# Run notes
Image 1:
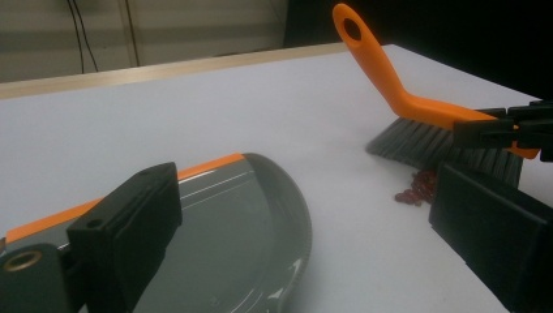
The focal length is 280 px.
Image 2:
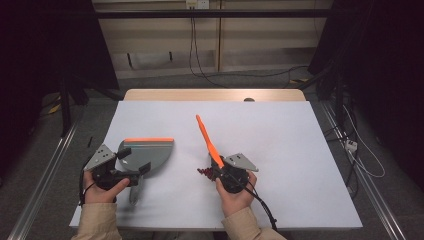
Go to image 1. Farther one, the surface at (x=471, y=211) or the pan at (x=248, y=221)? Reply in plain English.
The pan at (x=248, y=221) is farther.
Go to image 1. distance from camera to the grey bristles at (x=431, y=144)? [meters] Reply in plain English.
Its depth is about 0.329 metres.
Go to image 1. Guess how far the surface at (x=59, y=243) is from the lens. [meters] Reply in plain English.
It's about 0.175 metres away.
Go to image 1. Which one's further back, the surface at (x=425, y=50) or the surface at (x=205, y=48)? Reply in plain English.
The surface at (x=205, y=48) sits farther back.
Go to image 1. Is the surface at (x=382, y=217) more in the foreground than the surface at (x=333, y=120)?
Yes.
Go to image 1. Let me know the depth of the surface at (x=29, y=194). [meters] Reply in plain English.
I'd estimate 0.211 metres.
